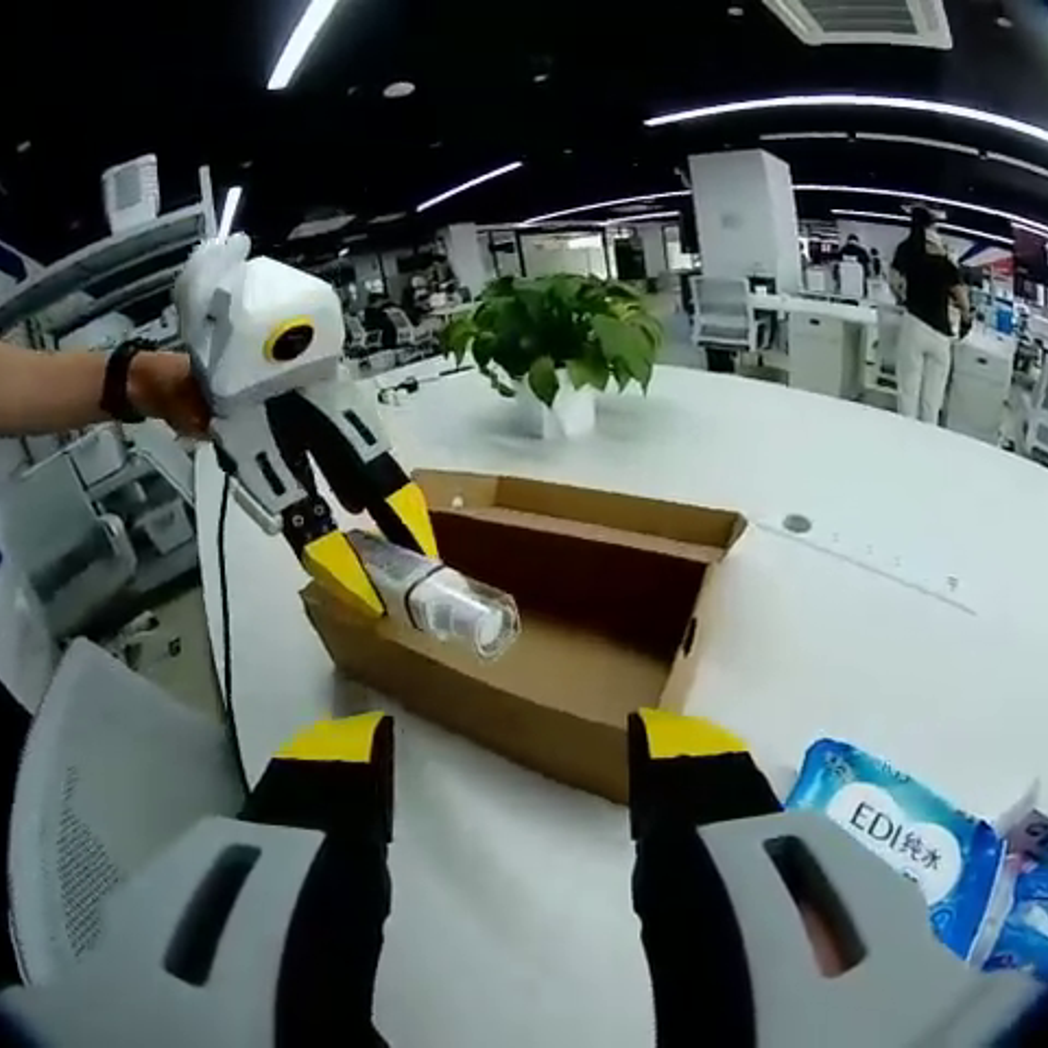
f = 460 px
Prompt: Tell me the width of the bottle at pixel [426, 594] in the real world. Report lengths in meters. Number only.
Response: 0.032

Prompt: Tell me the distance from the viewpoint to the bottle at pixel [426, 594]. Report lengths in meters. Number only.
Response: 0.197

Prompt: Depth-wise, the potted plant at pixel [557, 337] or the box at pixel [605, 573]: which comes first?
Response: box

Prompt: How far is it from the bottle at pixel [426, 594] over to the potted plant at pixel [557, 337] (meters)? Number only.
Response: 0.571

